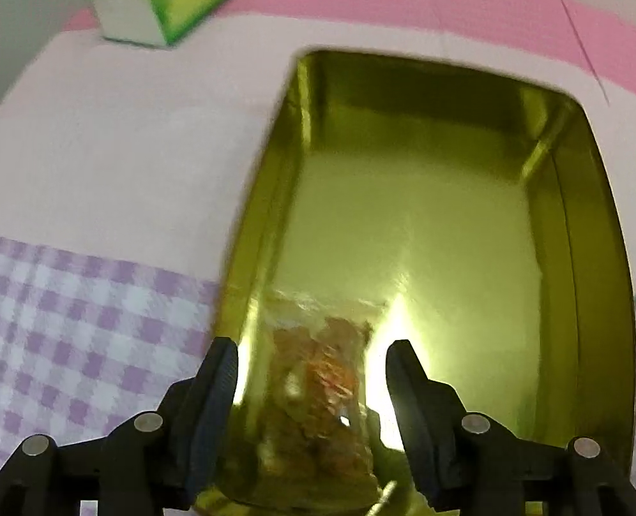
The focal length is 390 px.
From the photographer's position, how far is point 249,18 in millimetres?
299

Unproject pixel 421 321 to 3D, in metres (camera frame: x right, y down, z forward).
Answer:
(0.049, 0.030, 0.183)

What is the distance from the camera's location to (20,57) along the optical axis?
1.717 feet

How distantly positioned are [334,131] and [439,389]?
180 millimetres

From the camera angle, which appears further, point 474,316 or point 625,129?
point 625,129

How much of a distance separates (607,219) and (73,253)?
30.2cm

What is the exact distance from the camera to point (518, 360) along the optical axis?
172mm

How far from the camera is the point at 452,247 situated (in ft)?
0.651

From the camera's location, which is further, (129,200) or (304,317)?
(129,200)

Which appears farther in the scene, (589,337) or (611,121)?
(611,121)

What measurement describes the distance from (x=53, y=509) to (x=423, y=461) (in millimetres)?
77

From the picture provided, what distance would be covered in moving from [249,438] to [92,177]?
0.192 metres

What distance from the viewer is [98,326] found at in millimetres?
183

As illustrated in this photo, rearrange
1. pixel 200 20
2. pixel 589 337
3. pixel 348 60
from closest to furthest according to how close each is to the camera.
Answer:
pixel 589 337 → pixel 348 60 → pixel 200 20

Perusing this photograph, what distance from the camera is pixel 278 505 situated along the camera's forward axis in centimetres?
14.5

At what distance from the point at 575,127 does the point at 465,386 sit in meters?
0.168

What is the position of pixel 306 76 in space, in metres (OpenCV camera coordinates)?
(-0.006, -0.102, 0.205)

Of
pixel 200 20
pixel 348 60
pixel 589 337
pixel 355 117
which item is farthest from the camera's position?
pixel 200 20

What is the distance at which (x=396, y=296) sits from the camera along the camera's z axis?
188mm

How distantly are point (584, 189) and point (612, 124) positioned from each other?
0.393 ft

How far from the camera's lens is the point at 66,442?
0.157 meters

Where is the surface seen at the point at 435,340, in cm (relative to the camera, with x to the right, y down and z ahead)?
(5.6, 3.9, 17.9)

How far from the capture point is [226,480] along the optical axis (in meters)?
0.149
